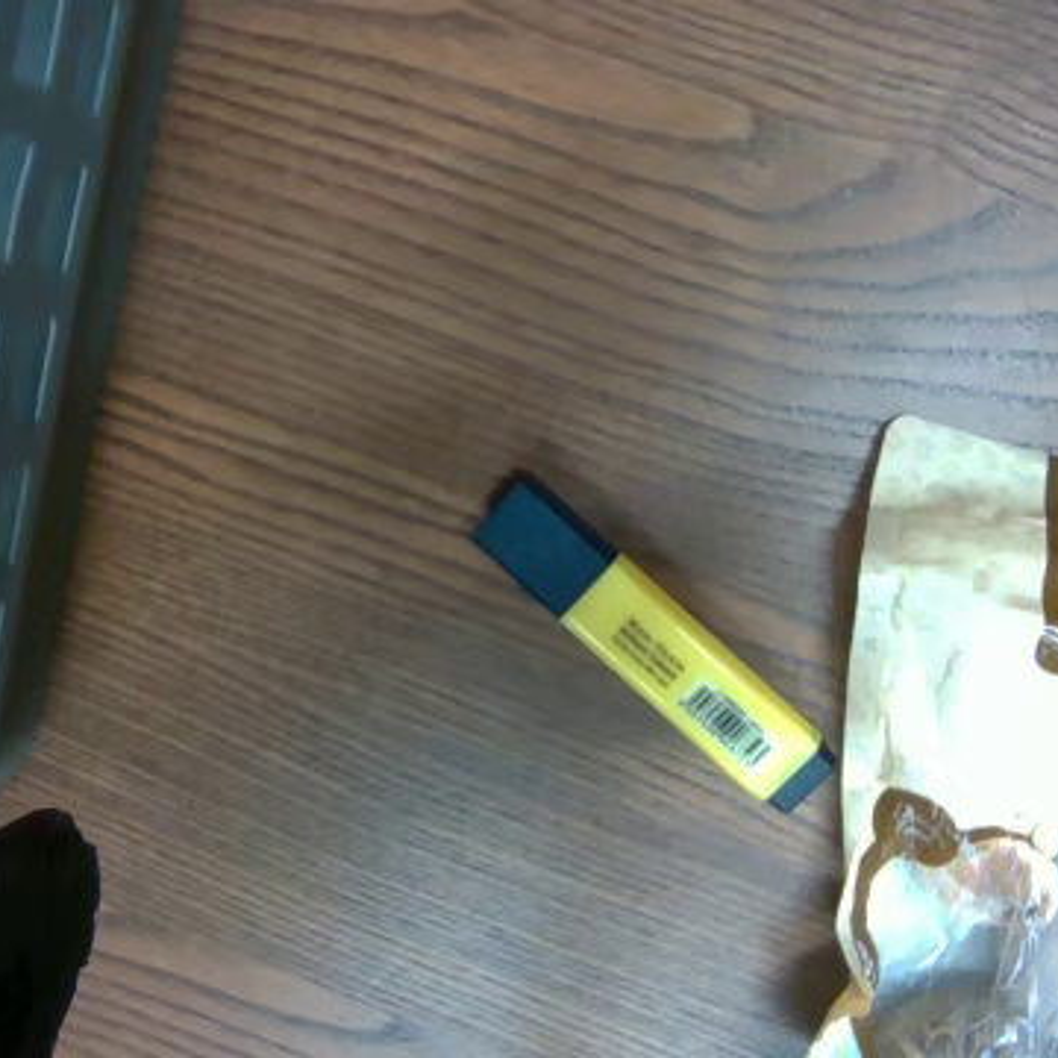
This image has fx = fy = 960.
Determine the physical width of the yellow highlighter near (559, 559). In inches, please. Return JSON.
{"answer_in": 0.9}
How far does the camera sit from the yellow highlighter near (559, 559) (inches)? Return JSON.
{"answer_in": 9.9}
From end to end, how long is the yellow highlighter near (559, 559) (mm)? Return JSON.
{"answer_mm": 114}
